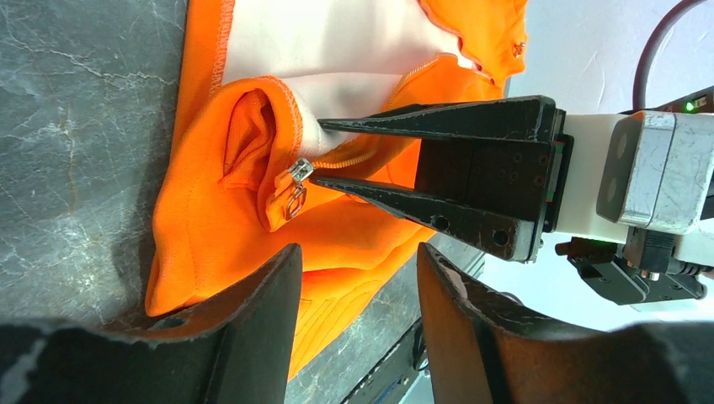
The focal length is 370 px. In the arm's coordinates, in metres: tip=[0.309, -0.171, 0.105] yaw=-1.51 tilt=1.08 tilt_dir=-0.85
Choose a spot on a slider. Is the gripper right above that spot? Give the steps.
Slider: pixel (300, 172)
Spot straight below the gripper: (224, 211)
Error right in the image ≈ 0.022 m
Error up in the image ≈ 0.021 m
Image right, in the arm's axes = (cos(yaw), sin(yaw)) = (cos(-1.51), sin(-1.51)) = (0.061, -0.998)
Image up, in the arm's axes = (-sin(yaw), cos(yaw)) = (0.998, 0.061)
Move = error right × image right + error up × image up = 0.022 × (0.061, -0.998) + 0.021 × (0.998, 0.061) = (0.022, -0.021) m
New position = tip + move = (0.309, -0.171) + (0.022, -0.021) = (0.331, -0.192) m
Distance to move = √(0.022² + (-0.021)²) = 0.030 m
Lined up (within 0.02 m)? 0.030 ≥ 0.02, so no
